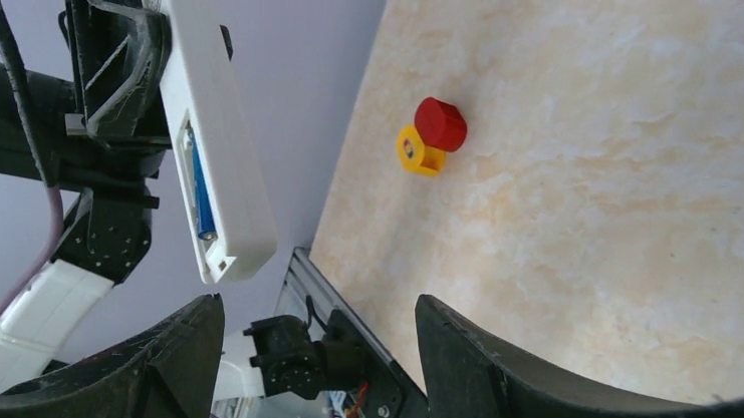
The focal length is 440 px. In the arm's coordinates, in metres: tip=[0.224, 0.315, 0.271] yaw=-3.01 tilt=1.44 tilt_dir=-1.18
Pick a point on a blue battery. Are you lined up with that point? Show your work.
Blue battery: pixel (205, 226)
Going straight down, the gripper lands at: (695, 358)
Offset right in the picture ≈ -0.012 m
Offset up in the picture ≈ 0.026 m
Picture right, in the arm's axes = (cos(yaw), sin(yaw)) = (cos(-3.01), sin(-3.01)) = (-0.991, -0.131)
Picture up, in the arm's axes = (-sin(yaw), cos(yaw)) = (0.131, -0.991)
Move = offset right × picture right + offset up × picture up = -0.012 × (-0.991, -0.131) + 0.026 × (0.131, -0.991) = (0.015, -0.024) m
New position = tip + move = (0.224, 0.315) + (0.015, -0.024) = (0.239, 0.291) m
Distance to move = √(0.015² + (-0.024)²) = 0.028 m
Lined up (within 0.02 m)? 0.028 ≥ 0.02, so no
